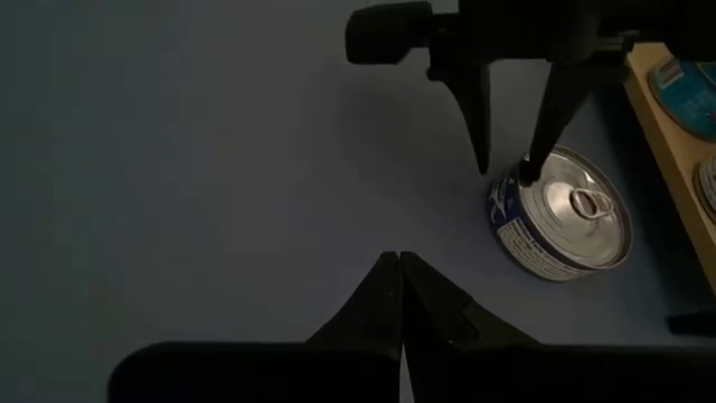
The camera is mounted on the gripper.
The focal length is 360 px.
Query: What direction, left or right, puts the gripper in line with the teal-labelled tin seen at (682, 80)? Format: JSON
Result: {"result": "right"}
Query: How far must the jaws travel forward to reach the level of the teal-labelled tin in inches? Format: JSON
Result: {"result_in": 7.5}
